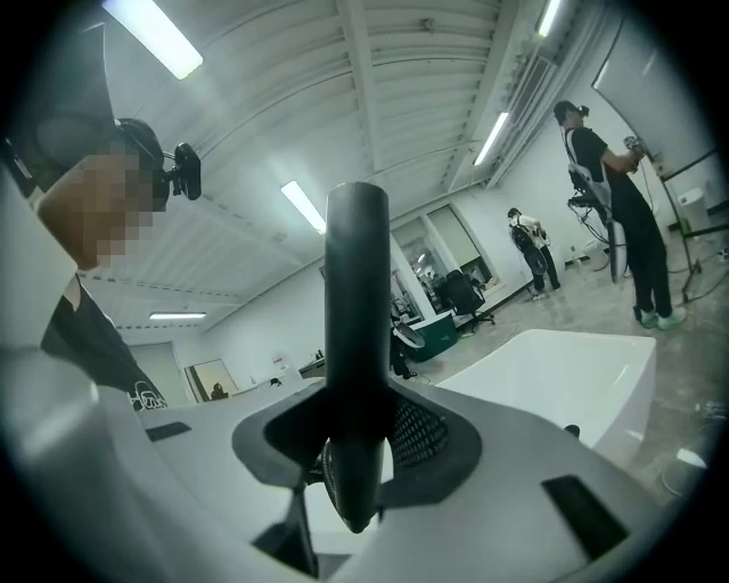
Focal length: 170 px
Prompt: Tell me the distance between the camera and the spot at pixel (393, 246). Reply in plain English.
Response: It's roughly 337 cm from the lens.

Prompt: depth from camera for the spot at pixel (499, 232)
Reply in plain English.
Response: 303 cm or so.

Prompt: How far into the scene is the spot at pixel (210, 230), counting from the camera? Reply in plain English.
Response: I'd estimate 160 cm.

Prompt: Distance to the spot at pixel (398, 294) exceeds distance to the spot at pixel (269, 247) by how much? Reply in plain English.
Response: Around 117 cm, I think.

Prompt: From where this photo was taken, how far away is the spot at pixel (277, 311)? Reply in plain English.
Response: 353 cm, roughly.

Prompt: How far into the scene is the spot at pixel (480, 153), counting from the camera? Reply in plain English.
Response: Maybe 196 cm.

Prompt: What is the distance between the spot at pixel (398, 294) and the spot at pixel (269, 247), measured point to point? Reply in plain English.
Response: Around 250 cm, point to point.

